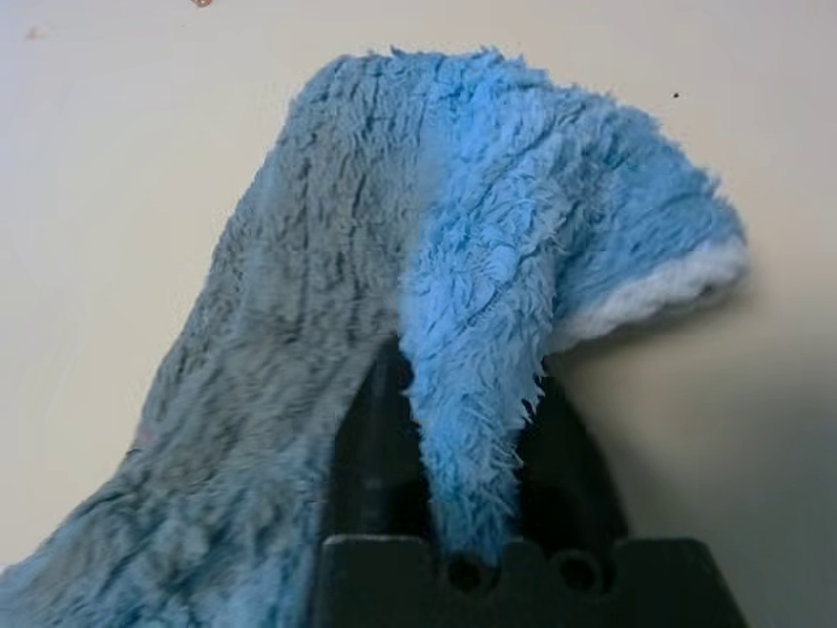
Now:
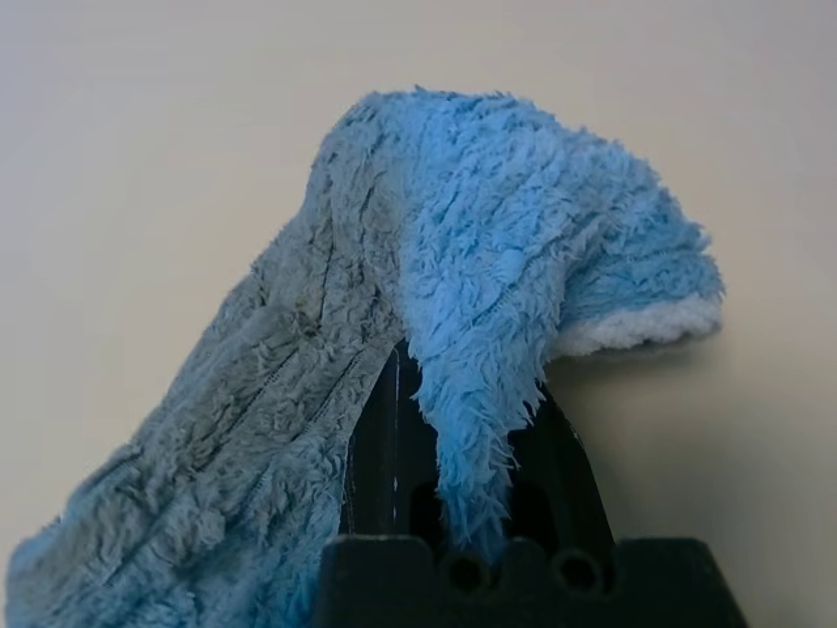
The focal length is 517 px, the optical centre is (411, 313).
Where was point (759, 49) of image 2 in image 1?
out of view
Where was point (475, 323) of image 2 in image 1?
moved
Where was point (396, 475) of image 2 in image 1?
on the gripper
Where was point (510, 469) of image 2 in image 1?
on the gripper
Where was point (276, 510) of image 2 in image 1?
moved
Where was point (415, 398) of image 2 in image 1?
on the gripper
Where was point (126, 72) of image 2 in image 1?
out of view
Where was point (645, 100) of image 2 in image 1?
out of view
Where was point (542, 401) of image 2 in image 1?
on the gripper
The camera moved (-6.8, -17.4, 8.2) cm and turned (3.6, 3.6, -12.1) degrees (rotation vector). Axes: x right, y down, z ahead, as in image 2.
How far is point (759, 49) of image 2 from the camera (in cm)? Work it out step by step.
Match in image 1: out of view, so can't triangulate
Depth ~ 16.7 cm
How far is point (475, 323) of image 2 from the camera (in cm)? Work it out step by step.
Match in image 1: it moved, so can't triangulate
Depth ~ 8.9 cm
